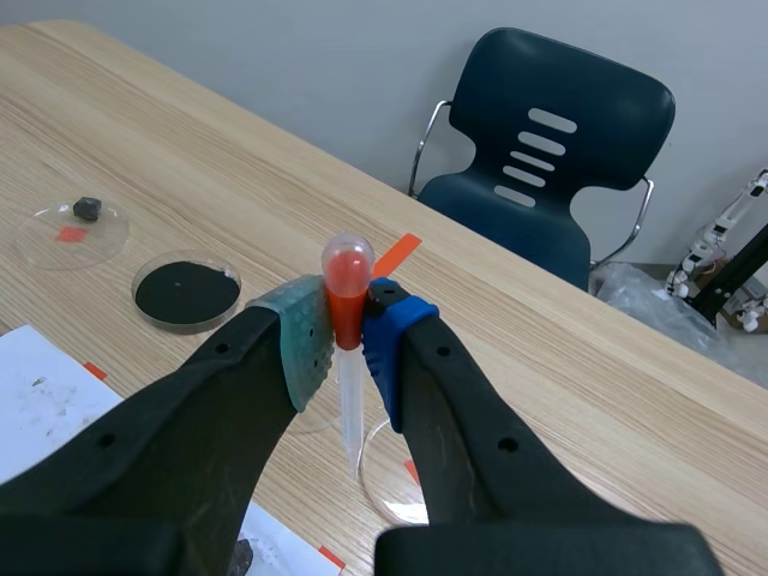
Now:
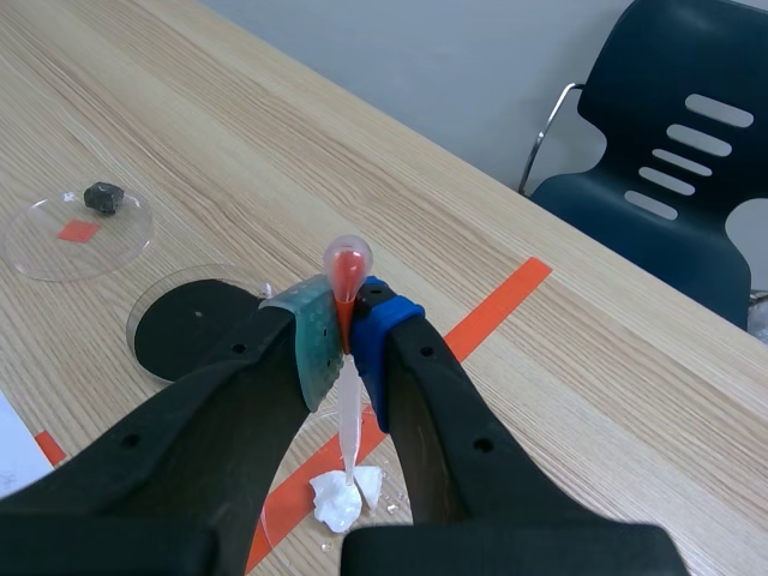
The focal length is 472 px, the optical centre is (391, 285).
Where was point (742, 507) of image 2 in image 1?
[536, 367]
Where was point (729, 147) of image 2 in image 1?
[563, 148]
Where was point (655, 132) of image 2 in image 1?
[510, 138]
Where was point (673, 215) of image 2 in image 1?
[532, 203]
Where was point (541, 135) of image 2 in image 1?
[422, 143]
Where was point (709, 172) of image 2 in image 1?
[553, 167]
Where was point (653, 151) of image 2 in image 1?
[511, 153]
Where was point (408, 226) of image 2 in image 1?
[319, 217]
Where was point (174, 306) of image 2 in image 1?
[159, 280]
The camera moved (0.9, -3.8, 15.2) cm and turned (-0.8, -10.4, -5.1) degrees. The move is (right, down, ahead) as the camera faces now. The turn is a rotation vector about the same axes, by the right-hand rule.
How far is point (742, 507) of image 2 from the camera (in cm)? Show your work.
In image 1: (536, 367)
Lens distortion: small
Without the rotation = (536, 367) rotated by (0.8, 10.4, 5.1) degrees = (627, 384)
Parallax in y = 384 − 507 = -123 px
Pixels from centre = 384 − 285 = 99 px
Depth = (focal length × move down − pixels from centre × move ahead) ÷ parallax = (472 × (-3.8) − 99 × 15.2) ÷ (-123) = (-1793.6 − 1504.8) ÷ (-123) = -3298.4 ÷ (-123) = 26.8 cm
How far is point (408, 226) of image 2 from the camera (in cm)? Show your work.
In image 1: (319, 217)
Lens distortion: small
Without the rotation = (319, 217) rotated by (0.8, 10.4, 5.1) degrees = (412, 209)
Parallax in y = 209 − 226 = -17 px
Pixels from centre = 209 − 285 = -76 px
Depth = (focal length × move down − pixels from centre × move ahead) ÷ parallax = (472 × (-3.8) − (-76) × 15.2) ÷ (-17) = (-1793.6 − (-1155.2)) ÷ (-17) = -638.4 ÷ (-17) = 37.6 cm
